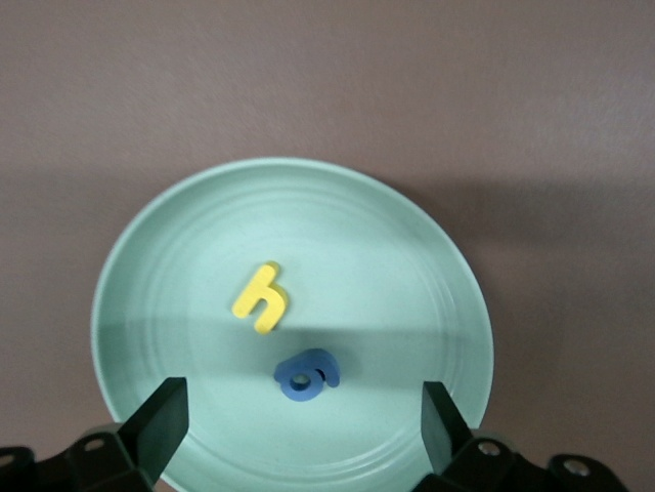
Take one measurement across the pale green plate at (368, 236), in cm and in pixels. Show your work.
Real span ≈ 19.5 cm
Edges: (91, 324), (489, 324)
Span in the image = 489 - 91 = 398 px
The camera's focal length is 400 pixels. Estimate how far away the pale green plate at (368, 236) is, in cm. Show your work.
Depth = focal length · real span / span in the image = 400 · 19.5 / 398 = 19.6 cm
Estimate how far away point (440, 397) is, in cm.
13.5
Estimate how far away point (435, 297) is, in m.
0.20
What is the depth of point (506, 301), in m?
0.21
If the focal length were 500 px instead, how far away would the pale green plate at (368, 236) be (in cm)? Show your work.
Depth = focal length · real span / span in the image = 500 · 19.5 / 398 = 24.5 cm
